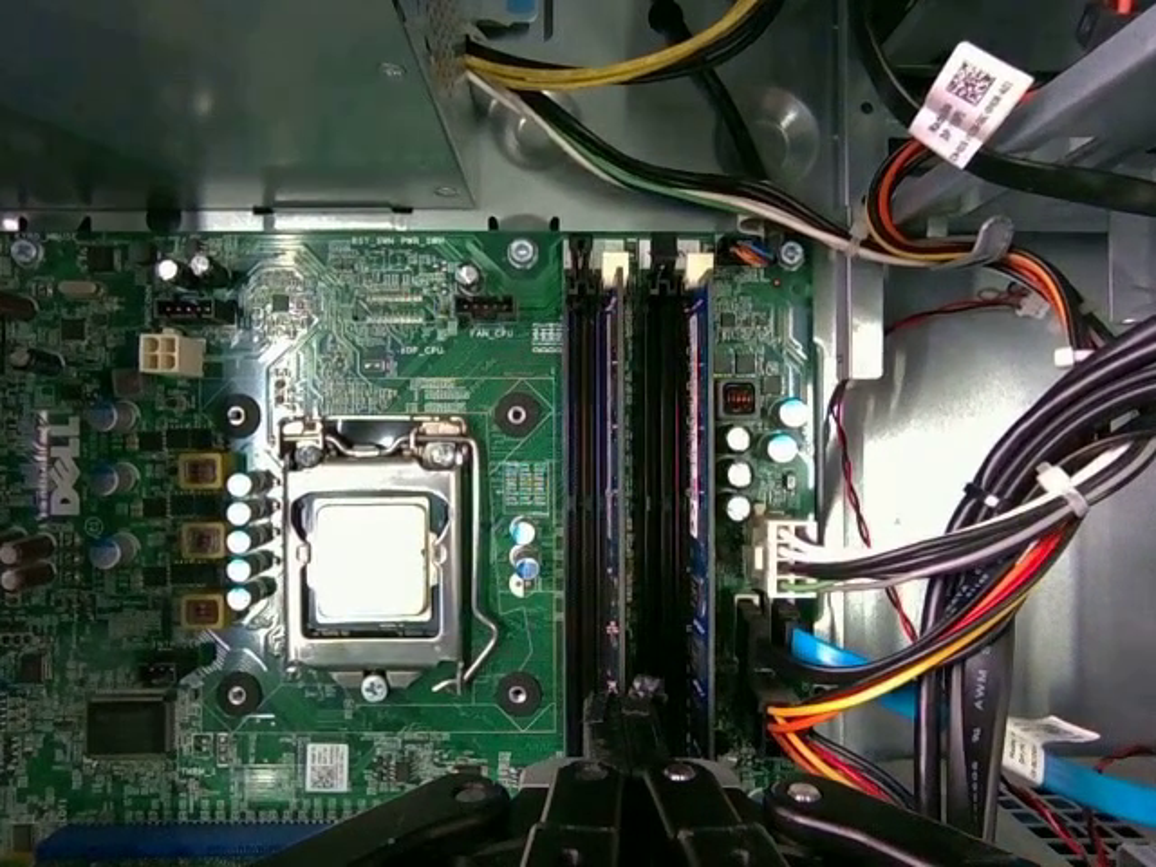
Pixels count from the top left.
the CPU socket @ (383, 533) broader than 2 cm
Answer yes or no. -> Yes.
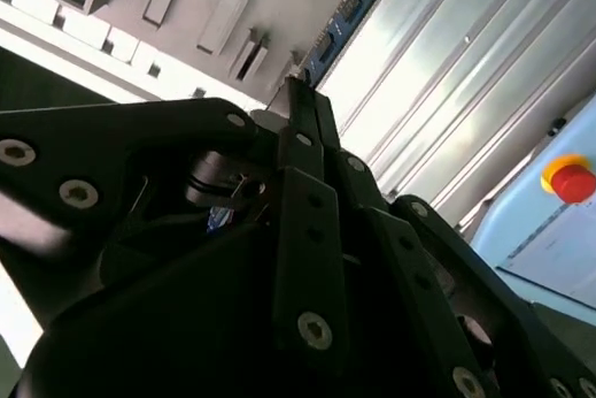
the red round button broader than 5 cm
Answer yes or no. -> No.
